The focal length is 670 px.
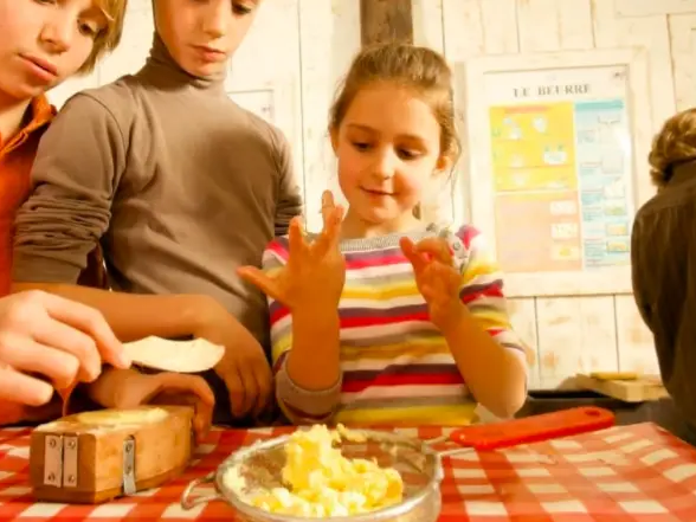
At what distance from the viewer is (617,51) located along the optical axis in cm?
202

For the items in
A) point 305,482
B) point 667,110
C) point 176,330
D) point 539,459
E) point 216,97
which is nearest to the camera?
point 305,482

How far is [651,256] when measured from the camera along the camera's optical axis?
1.54m

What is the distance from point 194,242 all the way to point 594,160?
145 cm

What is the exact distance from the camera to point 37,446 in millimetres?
569

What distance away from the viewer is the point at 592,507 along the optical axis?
54 centimetres

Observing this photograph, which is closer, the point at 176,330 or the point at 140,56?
the point at 176,330

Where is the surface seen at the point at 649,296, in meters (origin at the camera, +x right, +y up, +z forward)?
(0.70, -0.08, 1.56)

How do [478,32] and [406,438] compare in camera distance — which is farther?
[478,32]

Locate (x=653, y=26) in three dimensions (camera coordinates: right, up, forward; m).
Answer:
(0.92, 0.71, 2.02)

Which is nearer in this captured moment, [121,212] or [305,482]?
[305,482]

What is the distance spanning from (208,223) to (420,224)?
35cm

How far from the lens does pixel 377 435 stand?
2.19 ft

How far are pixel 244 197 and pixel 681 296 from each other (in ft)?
3.36

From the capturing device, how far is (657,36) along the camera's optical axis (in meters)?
2.02

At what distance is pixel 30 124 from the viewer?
100cm

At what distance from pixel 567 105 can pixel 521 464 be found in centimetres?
161

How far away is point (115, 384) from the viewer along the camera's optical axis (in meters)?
0.81

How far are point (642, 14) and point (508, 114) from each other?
50 centimetres

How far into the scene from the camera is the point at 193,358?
2.42 feet

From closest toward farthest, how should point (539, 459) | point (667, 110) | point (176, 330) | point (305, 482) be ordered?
1. point (305, 482)
2. point (539, 459)
3. point (176, 330)
4. point (667, 110)

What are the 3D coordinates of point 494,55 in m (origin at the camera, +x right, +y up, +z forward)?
(0.45, 0.63, 2.05)

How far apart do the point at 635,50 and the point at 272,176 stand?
1423mm
